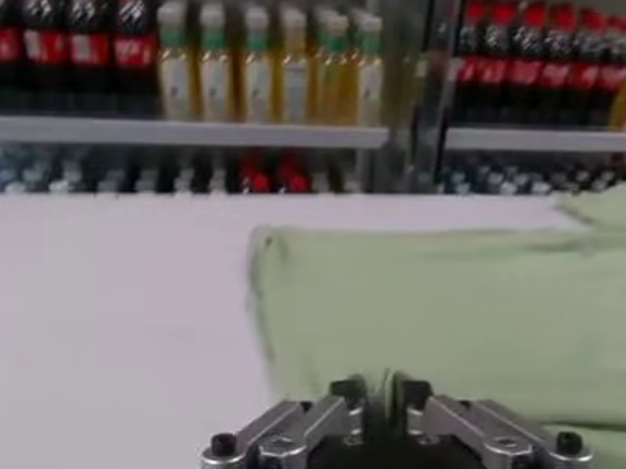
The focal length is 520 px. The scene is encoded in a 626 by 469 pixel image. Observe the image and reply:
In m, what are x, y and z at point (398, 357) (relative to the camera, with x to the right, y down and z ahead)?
(0.051, 0.072, 0.303)

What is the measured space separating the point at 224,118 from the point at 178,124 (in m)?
0.085

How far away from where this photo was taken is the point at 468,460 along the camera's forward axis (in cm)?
16.4

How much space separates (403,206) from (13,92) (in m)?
0.778

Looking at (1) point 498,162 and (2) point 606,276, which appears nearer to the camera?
(2) point 606,276

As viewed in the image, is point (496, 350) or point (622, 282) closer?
point (496, 350)

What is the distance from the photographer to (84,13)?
0.907 meters

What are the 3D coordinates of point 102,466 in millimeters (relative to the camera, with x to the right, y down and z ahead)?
(-92, 102, 229)

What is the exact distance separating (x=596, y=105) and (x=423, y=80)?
470 millimetres

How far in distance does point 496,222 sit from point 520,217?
3.3cm

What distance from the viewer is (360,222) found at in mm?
469

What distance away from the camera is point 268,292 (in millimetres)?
357

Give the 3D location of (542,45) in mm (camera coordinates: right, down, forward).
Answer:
(469, -384, 1051)

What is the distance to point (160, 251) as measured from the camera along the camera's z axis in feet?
1.316

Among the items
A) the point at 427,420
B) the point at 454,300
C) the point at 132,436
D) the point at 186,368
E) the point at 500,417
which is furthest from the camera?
the point at 454,300

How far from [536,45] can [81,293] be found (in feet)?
3.327

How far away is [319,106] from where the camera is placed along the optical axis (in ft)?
3.378

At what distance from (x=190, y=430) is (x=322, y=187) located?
3.021 feet

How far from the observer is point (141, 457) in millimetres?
234

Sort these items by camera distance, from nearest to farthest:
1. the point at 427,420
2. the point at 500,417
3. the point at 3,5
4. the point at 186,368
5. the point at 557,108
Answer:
the point at 500,417, the point at 427,420, the point at 186,368, the point at 3,5, the point at 557,108

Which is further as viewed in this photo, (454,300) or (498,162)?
(498,162)

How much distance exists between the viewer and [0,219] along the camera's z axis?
0.433 meters

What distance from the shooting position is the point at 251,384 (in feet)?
0.918
